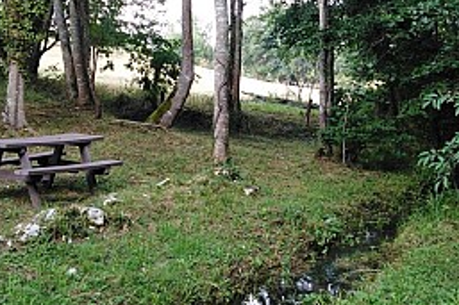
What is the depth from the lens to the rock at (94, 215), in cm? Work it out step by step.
Opposite edges: (80, 215), (105, 215)
Real size across the line of sight ≈ 28.0 cm
Apparent size = 105 - 80 = 25 px
Focal length ≈ 520 px
Distance = focal length × real size / apparent size = 520 × 28.0 / 25 = 582.4 cm
